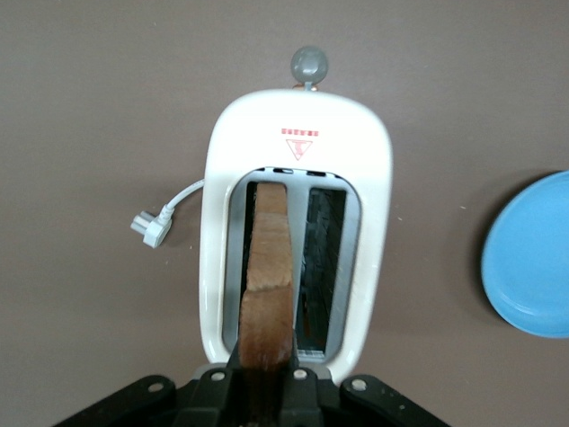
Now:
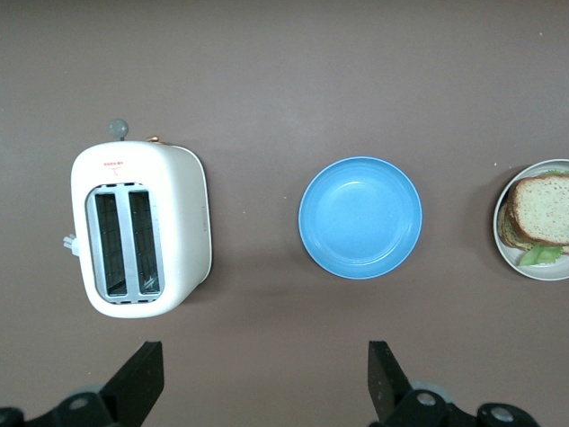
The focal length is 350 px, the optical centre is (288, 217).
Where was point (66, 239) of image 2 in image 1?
[137, 220]
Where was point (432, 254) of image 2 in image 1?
out of view
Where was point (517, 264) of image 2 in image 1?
out of view
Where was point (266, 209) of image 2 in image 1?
[432, 220]
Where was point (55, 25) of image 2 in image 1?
out of view
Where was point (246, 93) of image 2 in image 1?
[448, 40]
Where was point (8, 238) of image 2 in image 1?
[47, 201]
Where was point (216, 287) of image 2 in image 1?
hidden
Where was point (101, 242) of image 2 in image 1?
[241, 264]
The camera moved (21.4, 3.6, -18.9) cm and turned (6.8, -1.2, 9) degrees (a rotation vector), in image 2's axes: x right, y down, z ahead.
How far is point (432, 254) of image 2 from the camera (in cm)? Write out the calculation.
Same point in image 1: out of view, so can't triangulate
Estimated depth ~ 59.2 cm
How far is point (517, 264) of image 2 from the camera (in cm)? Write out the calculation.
Same point in image 1: out of view, so can't triangulate
Estimated depth ~ 57.8 cm
